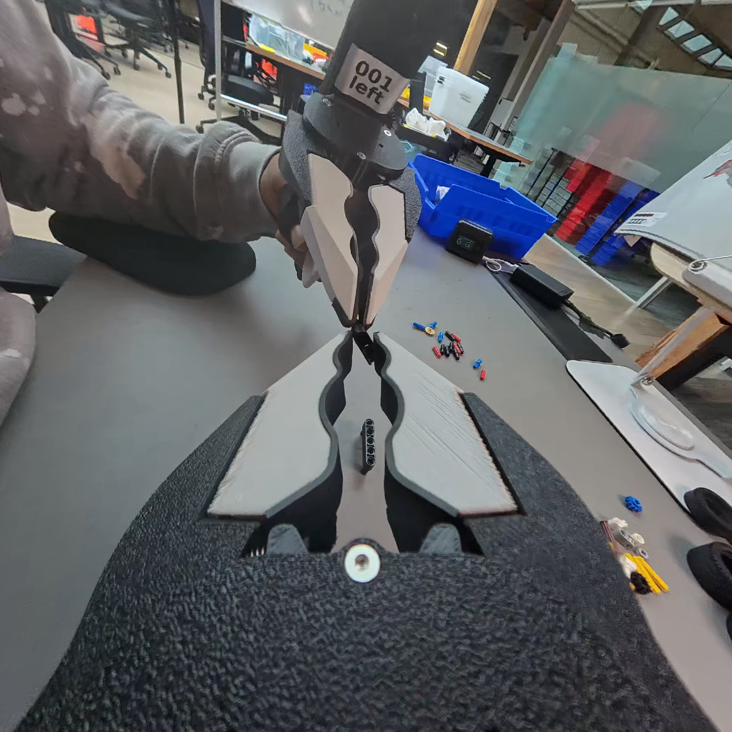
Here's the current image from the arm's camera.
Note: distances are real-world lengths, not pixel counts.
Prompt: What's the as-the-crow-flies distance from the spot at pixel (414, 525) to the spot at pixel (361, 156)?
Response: Straight line: 0.201 m.

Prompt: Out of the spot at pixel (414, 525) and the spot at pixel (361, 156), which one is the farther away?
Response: The spot at pixel (361, 156) is further away.

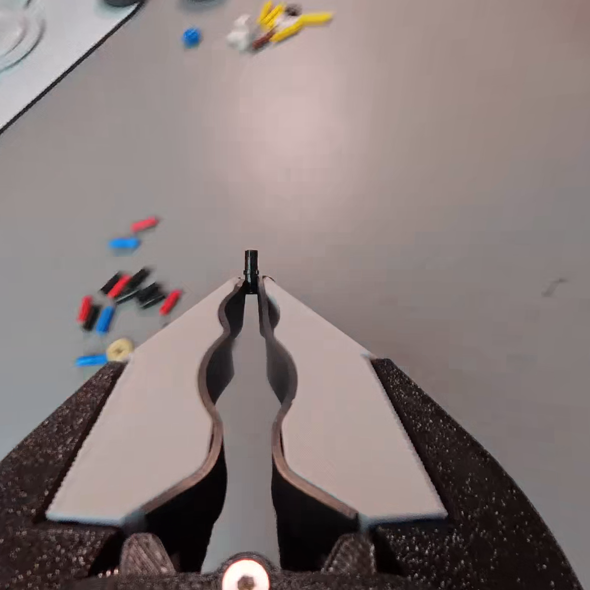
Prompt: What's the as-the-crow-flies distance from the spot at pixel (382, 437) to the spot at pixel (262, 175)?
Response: Straight line: 0.209 m.

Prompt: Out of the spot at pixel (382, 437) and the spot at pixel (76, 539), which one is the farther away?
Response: The spot at pixel (382, 437) is further away.

